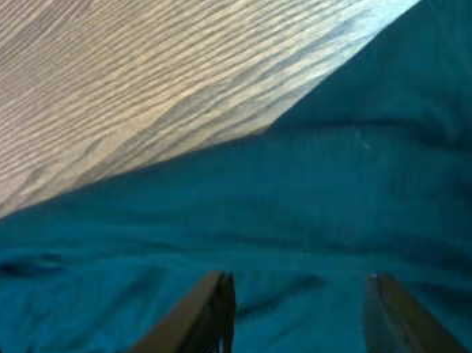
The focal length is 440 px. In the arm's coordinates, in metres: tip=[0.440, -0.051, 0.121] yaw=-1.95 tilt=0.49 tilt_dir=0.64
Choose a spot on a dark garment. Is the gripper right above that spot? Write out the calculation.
Dark garment: at (399, 181)
Going straight down, the gripper lands at: (405, 166)
Gap right in the picture ≈ -0.002 m
Gap up in the picture ≈ -0.008 m
Picture right, in the arm's axes = (cos(yaw), sin(yaw)) = (cos(-1.95), sin(-1.95)) = (-0.370, -0.929)
Picture up, in the arm's axes = (-sin(yaw), cos(yaw)) = (0.929, -0.370)
Move = gap right × picture right + gap up × picture up = -0.002 × (-0.370, -0.929) + (-0.008) × (0.929, -0.370) = (-0.007, 0.005) m
Goal = tip + move = (0.440, -0.051) + (-0.007, 0.005) = (0.433, -0.046) m
Length of the move = √((-0.007)² + 0.005²) = 0.009 m
Lined up (within 0.02 m)? 0.009 < 0.02, so yes
